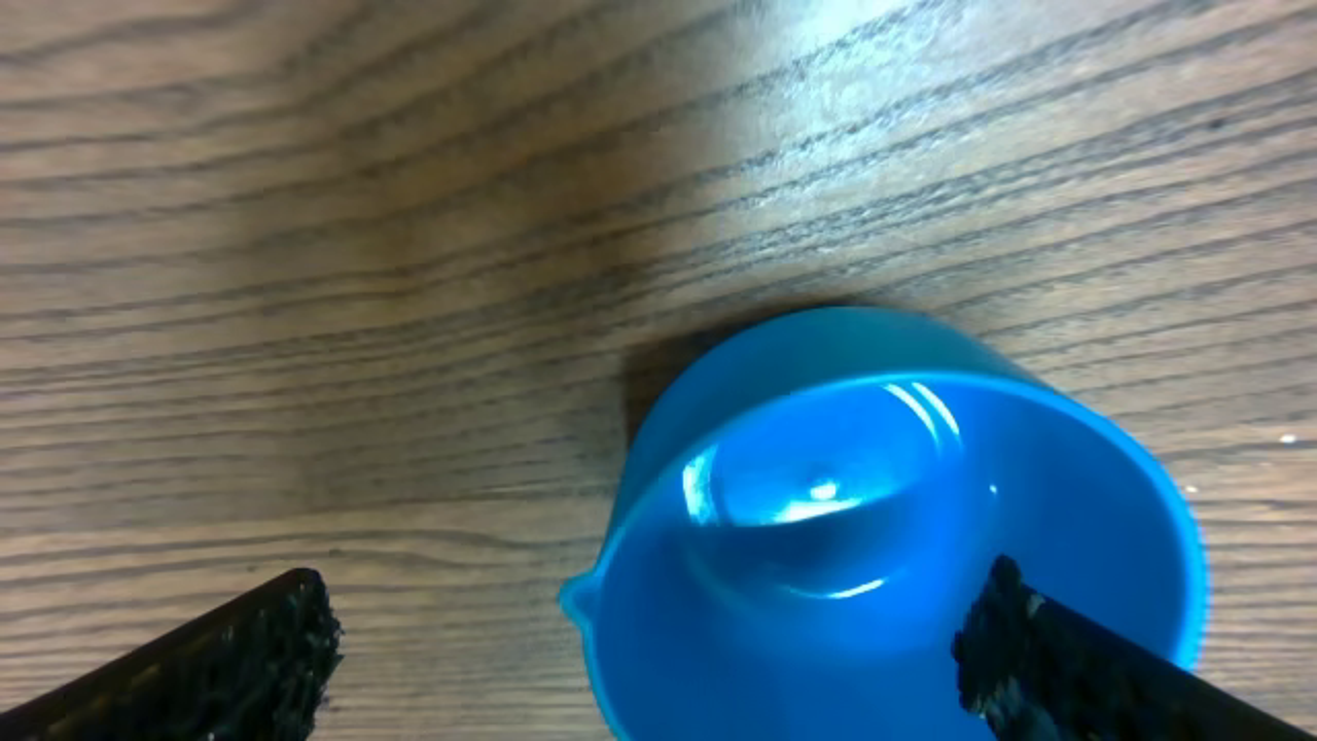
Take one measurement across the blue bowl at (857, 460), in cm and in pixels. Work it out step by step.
Actual size ≈ 7.4 cm
Opposite edges: (610, 523), (1192, 523)
Size in the image = 1192 - 610 = 582 px
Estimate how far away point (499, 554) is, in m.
0.149
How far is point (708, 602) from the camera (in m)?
0.138
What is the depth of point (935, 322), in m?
0.118
